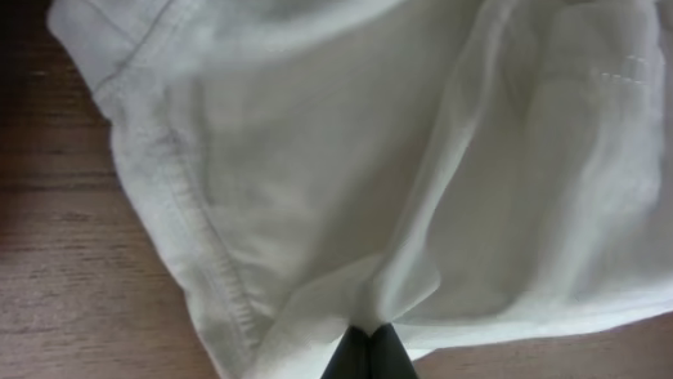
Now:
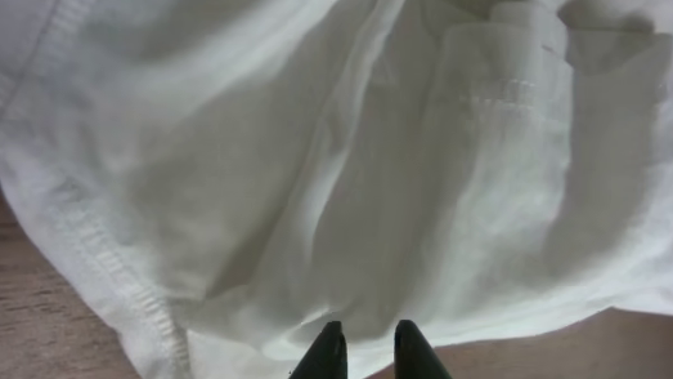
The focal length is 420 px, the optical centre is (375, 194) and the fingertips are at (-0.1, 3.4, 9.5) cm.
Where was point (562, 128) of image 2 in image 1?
[659, 116]
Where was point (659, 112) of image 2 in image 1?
out of view
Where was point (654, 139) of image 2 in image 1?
out of view
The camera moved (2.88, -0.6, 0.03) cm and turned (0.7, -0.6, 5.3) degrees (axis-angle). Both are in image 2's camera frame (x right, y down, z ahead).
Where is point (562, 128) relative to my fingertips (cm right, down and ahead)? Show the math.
In image 1: (659, 116)
Lens distortion: small
Corrected for the turn = (659, 116) rotated by (-0.7, 0.6, -5.3) degrees = (656, 95)
Disparity in x = 656 - 562 = 94 px
Pixels from centre = 656 - 375 = 281 px
Depth = (focal length × move right - pixels from centre × move ahead) / disparity = (420 × 2.88 - 281 × 0.03) / 94 = (1209.6 - 8.43) / 94 = 1201.17 / 94 = 12.8 cm
Right of the camera = (x - centre x) × depth / focal length = (562 - 375) × 12.8 / 420 = 5.7 cm
Down from the camera = (y - centre y) × depth / focal length = (128 - 194) × 12.8 / 420 = -2.0 cm
Offset = (right, down, depth) - fingertips = (5.7, -2.0, 12.8) - (-0.1, 3.4, 9.5) = (5.8, -5.4, 3.3) cm
Between the fingers? no
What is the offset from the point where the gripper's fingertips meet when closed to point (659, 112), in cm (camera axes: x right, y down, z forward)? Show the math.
In image 1: out of view, so can't triangulate
Depth by eye ≈ 13.3 cm
Right of the camera = (x - centre x) × depth / focal length = (659 - 375) × 13.3 / 420 = 9.0 cm
Down from the camera = (y - centre y) × depth / focal length = (112 - 194) × 13.3 / 420 = -2.6 cm
Offset = (right, down, depth) - fingertips = (9.0, -2.6, 13.3) - (-0.1, 3.4, 9.5) = (9.1, -6.0, 3.8) cm
Between the fingers? no
